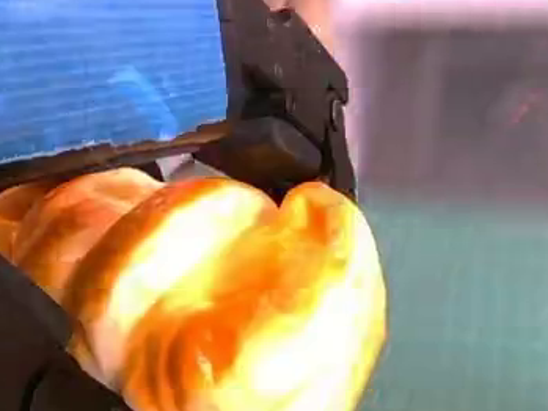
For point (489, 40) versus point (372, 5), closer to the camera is point (372, 5).
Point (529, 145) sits 1.2 meters from the camera.
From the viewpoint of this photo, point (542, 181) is 1.2 meters away.
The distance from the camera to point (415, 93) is 1.3 meters.
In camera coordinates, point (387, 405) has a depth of 0.2 meters.
